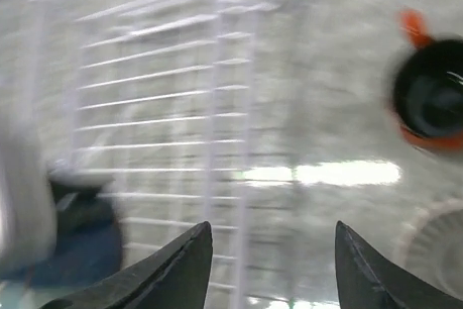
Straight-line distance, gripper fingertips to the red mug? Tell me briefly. 8.9 inches.
